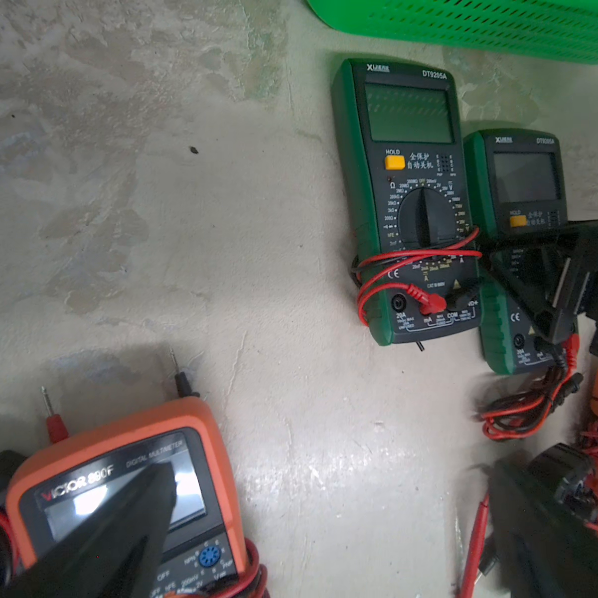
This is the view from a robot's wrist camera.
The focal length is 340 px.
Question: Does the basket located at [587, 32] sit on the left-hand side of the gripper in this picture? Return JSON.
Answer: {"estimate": false}

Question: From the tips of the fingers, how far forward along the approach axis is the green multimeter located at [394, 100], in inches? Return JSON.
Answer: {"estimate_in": 6.9}

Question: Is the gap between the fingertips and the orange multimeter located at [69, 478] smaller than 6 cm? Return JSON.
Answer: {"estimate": false}

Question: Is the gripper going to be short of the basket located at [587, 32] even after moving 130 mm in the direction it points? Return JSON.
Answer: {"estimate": true}

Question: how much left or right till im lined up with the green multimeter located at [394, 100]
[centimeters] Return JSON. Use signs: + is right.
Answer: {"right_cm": 3.6}

